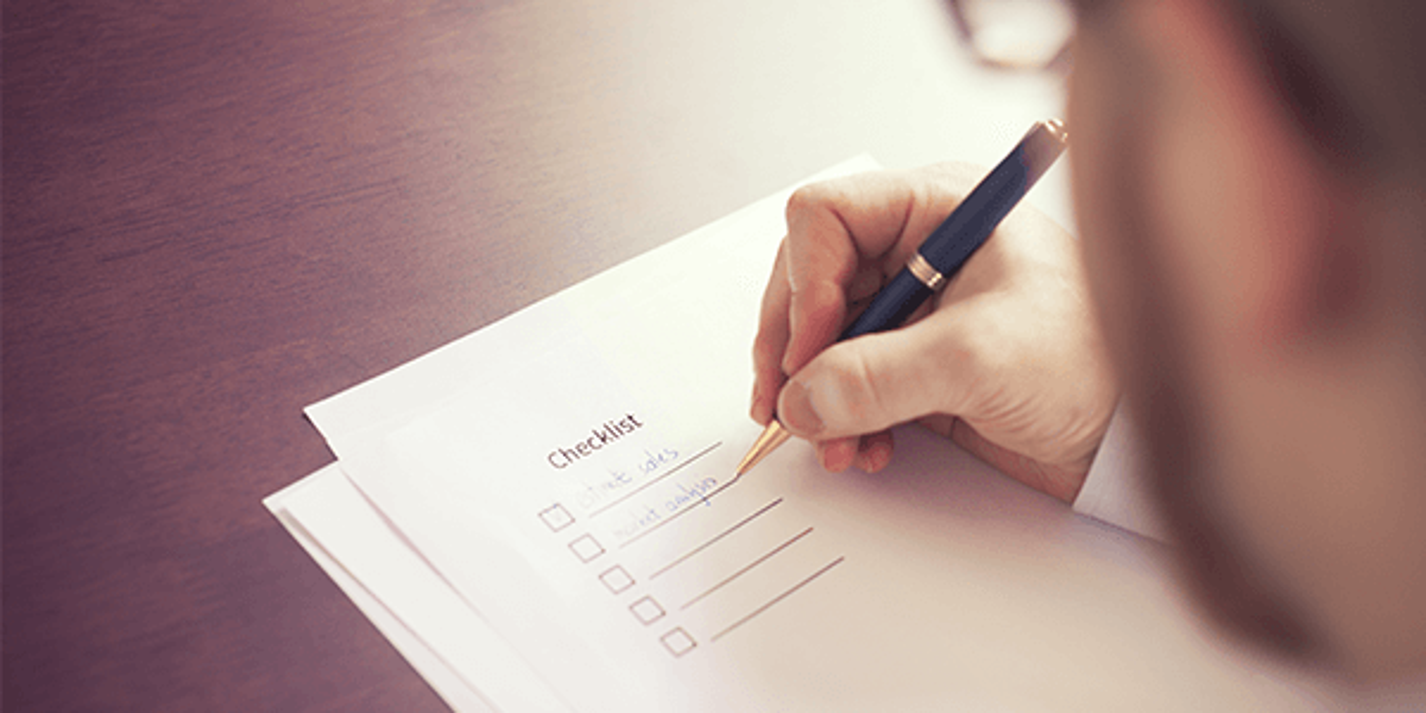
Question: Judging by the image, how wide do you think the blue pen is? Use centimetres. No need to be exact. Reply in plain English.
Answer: 1 centimeter wide.

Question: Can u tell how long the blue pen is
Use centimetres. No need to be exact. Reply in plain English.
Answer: Approximately 13 centimeters.

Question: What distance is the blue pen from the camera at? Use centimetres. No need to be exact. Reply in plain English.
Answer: That's 34 centimeters.

